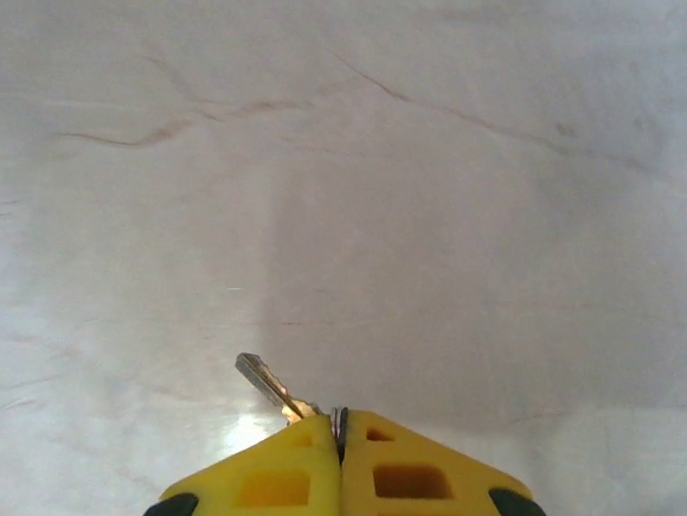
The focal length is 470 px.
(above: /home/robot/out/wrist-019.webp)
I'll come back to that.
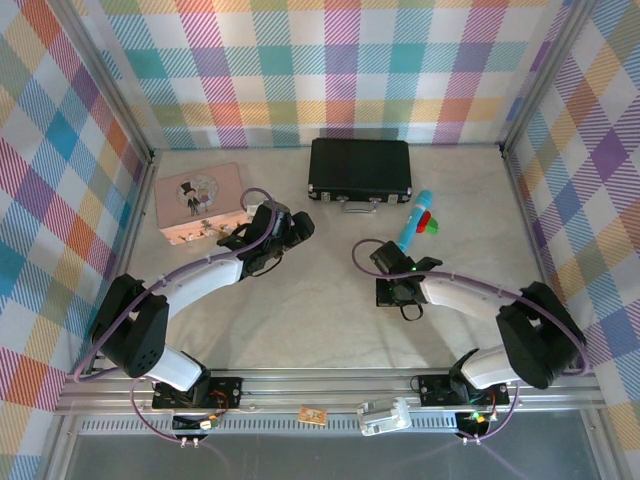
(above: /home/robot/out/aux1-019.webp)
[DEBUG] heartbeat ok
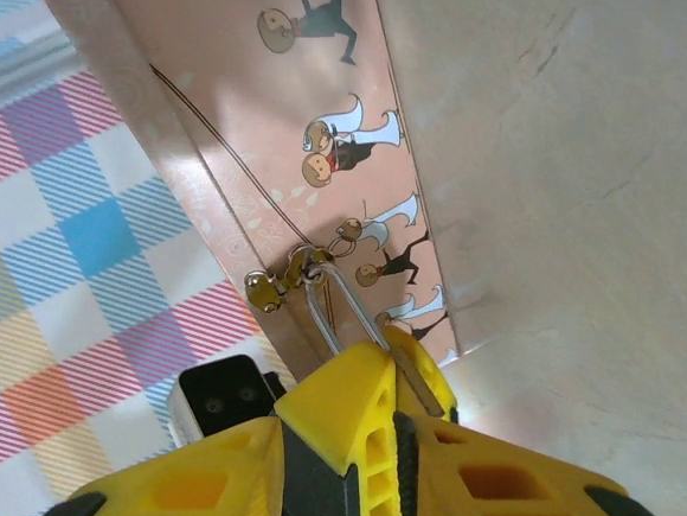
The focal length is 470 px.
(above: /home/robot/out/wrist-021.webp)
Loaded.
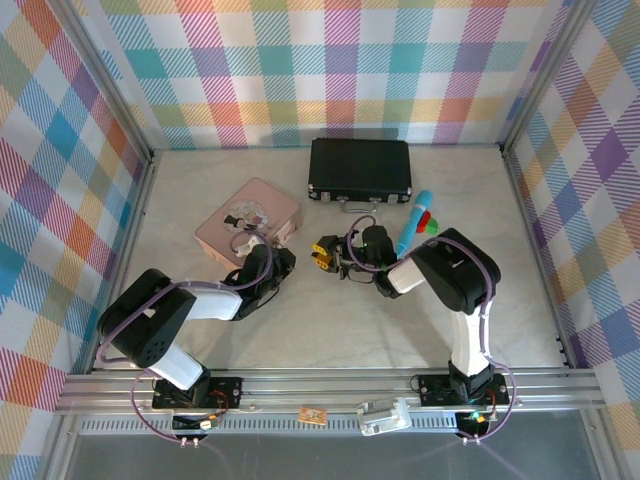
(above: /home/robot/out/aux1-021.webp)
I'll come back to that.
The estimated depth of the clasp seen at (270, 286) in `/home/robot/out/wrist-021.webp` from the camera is 186mm.
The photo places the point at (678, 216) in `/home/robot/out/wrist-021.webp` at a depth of 77mm.
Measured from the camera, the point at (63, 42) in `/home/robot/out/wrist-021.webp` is 615mm away.
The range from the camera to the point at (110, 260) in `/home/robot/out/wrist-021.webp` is 641mm.
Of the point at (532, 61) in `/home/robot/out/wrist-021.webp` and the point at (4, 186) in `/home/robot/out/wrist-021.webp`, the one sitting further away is the point at (4, 186) in `/home/robot/out/wrist-021.webp`.
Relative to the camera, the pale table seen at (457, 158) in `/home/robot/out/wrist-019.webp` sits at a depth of 99mm.
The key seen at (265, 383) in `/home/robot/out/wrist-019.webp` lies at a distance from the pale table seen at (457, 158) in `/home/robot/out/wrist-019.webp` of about 67mm.
